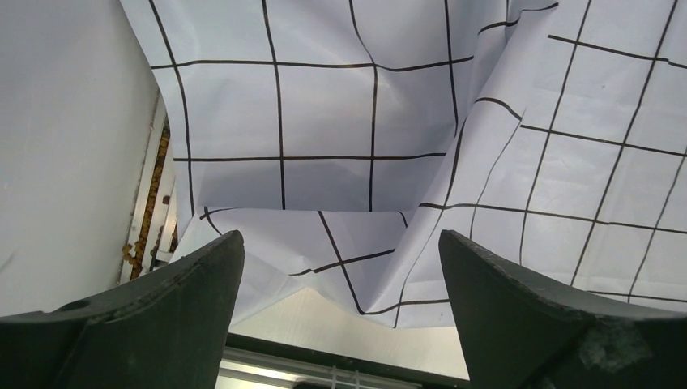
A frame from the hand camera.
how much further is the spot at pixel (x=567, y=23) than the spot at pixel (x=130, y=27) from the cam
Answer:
5.3 cm.
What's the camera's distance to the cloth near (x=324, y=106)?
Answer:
30.4 cm.
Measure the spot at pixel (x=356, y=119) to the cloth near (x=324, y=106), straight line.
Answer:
3.1 cm.
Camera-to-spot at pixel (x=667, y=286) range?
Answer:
40.3 cm.
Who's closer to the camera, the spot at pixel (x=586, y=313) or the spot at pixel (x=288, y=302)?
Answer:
The spot at pixel (x=586, y=313).
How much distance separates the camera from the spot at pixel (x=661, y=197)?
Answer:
37.2 cm.
